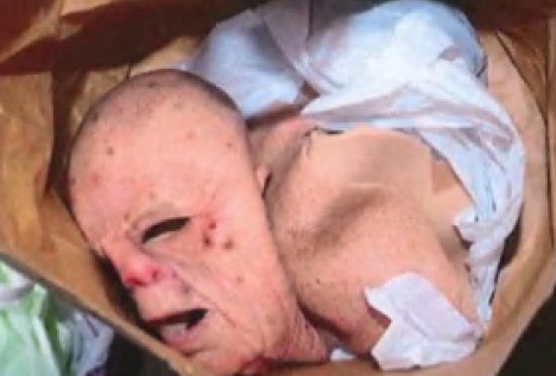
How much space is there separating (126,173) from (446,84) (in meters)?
0.22

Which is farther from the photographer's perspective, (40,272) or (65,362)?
(65,362)

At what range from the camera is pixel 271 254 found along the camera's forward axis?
0.93 metres

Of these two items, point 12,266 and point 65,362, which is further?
point 65,362

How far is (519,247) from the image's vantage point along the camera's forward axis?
0.96 metres

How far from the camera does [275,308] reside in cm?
92

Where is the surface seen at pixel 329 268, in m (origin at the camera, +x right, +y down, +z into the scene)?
(0.03, 0.05, 0.94)

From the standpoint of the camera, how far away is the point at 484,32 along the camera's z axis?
1.02m

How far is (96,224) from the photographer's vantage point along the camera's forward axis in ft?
3.06

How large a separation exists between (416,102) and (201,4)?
0.57ft

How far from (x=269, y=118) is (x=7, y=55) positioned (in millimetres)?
208

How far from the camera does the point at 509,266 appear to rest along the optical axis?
3.14ft

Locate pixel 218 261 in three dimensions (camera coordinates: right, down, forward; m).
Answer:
(-0.04, 0.05, 0.92)

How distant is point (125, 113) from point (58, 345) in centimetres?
20

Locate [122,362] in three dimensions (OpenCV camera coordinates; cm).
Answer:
(-13, 14, 119)

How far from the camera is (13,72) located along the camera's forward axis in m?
0.94

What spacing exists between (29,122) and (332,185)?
0.20m

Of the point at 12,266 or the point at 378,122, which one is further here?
the point at 378,122

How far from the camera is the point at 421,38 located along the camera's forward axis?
0.95 metres

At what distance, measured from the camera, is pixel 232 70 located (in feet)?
3.38

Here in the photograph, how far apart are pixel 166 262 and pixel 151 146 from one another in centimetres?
7
